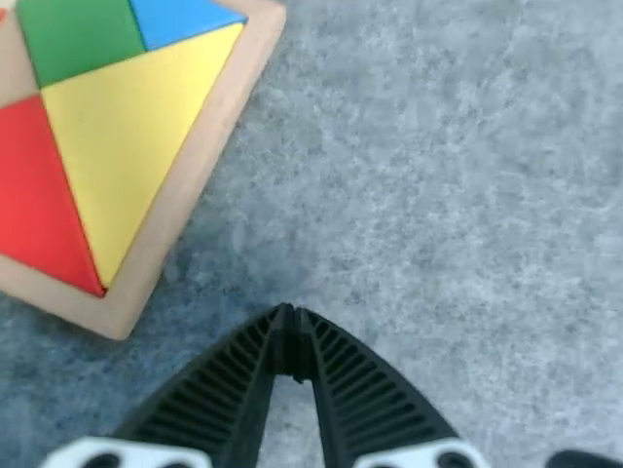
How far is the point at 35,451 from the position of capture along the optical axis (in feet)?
0.414

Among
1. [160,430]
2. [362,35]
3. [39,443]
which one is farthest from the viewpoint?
[362,35]

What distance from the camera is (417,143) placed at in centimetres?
14.9

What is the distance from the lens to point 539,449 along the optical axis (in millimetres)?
131

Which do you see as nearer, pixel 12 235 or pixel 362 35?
pixel 12 235

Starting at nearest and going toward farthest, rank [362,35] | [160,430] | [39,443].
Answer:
[160,430], [39,443], [362,35]

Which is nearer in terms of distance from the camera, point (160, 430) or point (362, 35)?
point (160, 430)

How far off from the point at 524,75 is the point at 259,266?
11.4cm

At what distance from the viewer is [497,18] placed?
0.160 metres

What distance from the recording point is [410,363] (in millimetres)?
135

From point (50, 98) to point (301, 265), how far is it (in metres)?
0.094

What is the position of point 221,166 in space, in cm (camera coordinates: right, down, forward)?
(-3.4, -2.2, 14.5)

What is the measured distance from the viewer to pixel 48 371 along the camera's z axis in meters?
0.131

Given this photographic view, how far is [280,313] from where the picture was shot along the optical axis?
11.8cm

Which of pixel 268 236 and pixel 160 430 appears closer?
pixel 160 430

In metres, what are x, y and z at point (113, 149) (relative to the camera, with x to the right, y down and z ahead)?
(-0.064, -0.026, 0.135)

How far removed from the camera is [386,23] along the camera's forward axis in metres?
0.157

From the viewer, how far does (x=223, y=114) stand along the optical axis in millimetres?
140

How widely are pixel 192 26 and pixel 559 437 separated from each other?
6.75 inches

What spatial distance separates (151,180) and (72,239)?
0.028m

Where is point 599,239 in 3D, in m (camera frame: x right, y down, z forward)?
(0.090, 0.002, 0.144)

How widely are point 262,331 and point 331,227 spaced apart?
4.3 centimetres

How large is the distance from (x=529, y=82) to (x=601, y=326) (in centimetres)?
8.5
